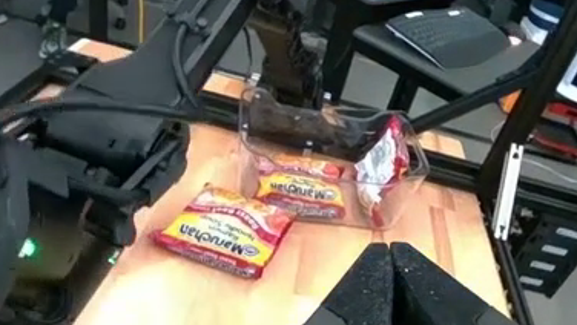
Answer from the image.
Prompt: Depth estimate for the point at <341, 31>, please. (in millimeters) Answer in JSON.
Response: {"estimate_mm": 1198}

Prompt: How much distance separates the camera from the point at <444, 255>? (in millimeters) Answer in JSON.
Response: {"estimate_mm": 683}

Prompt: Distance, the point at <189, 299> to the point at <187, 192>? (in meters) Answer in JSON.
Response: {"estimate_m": 0.179}

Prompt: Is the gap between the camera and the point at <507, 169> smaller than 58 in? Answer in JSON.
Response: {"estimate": true}

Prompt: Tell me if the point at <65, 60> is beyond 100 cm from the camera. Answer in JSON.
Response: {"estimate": false}

